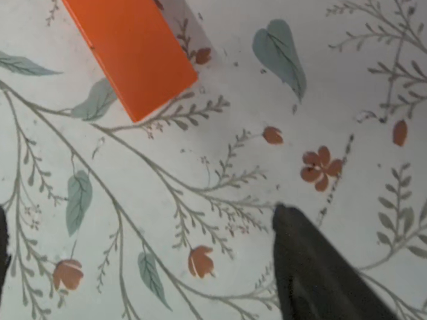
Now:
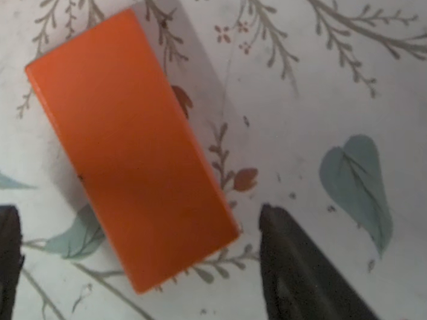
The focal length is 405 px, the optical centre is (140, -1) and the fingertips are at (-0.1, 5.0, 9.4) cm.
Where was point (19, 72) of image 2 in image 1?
out of view
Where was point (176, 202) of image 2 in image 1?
[154, 58]
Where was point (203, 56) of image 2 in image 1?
out of view
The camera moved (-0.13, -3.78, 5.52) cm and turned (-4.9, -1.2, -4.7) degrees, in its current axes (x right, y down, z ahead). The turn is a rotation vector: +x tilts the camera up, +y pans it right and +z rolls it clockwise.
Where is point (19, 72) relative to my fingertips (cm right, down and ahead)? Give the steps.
Match in image 1: out of view, so can't triangulate
Depth by eye ≈ 11.3 cm
Right of the camera = (x - centre x) · depth / focal length = (19 - 140) · 11.3 / 405 = -3.4 cm
Down from the camera = (y - centre y) · depth / focal length = (72 - (-1)) · 11.3 / 405 = 2.0 cm
Offset = (right, down, depth) - fingertips = (-3.4, 2.0, 11.3) - (-0.1, 5.0, 9.4) = (-3.3, -3.0, 1.9) cm
If I closed now, would that point be between the fingertips? no
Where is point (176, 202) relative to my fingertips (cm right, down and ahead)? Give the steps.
Match in image 1: (154, 58)
Lens distortion: small
Corrected for the turn = (154, 58) rotated by (4.9, 1.2, 4.7) degrees = (159, 24)
Shift in y = 24 - 202 = -178 px
Pixels from centre = 24 - (-1) = 25 px
Depth = (focal length · move down - pixels from centre · move ahead) / shift = (405 · (-3.78) - 25 · 5.52) / (-178) = (-1530.9 - 138) / (-178) = -1668.9 / (-178) = 9.4 cm
Right of the camera ≈ 0.8 cm
Down from the camera ≈ 4.4 cm
Offset = (right, down, depth) - fingertips = (0.8, 4.4, 9.4) - (-0.1, 5.0, 9.4) = (0.9, -0.6, 0.0) cm
If I closed now, would that point be between the fingertips? yes
